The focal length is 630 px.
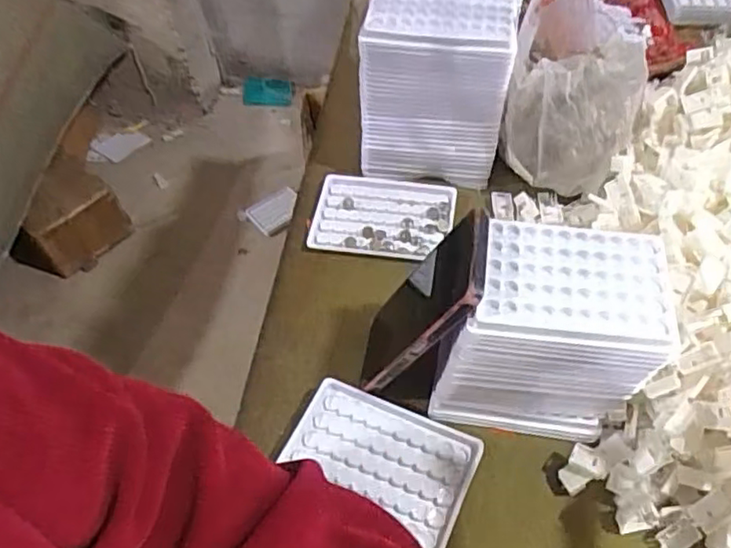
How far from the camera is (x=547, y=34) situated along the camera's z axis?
0.65 metres

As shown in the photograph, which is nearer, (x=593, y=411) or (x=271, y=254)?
(x=593, y=411)

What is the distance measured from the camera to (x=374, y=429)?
0.46 m

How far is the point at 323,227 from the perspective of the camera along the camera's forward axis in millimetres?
592

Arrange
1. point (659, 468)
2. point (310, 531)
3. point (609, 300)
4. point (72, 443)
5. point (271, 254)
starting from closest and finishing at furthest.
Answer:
point (72, 443) → point (310, 531) → point (609, 300) → point (659, 468) → point (271, 254)

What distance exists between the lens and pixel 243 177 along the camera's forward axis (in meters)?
1.67

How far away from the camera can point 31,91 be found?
113.0 cm

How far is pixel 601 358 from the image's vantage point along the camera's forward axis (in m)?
0.38

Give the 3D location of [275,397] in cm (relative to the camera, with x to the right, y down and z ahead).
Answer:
(-6.9, 9.8, 49.8)

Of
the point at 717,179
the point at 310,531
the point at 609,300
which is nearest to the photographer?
the point at 310,531

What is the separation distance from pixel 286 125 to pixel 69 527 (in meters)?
1.51

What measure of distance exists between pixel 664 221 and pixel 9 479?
0.42 meters

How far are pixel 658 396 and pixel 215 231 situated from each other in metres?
1.26

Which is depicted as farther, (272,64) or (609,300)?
(272,64)

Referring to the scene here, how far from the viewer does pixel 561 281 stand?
1.282ft

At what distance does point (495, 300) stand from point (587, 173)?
0.767ft

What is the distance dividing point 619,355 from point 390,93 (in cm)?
31.1

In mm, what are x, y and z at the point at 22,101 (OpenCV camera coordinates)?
(-560, -282, 1119)

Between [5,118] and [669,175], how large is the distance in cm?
104.5

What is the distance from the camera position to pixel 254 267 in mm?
1496

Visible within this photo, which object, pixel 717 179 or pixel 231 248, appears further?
pixel 231 248

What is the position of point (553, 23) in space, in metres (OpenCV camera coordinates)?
(0.192, -0.253, 0.631)

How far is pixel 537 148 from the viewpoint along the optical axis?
0.58 m
